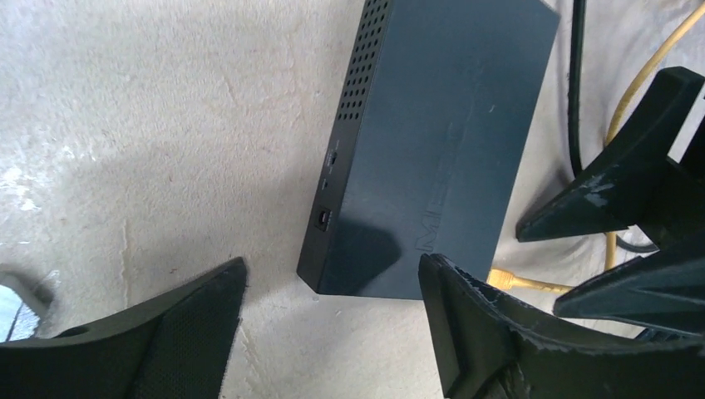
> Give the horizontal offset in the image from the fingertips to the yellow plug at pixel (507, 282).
Right: 10 cm
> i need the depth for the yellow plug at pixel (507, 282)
Around 21 cm
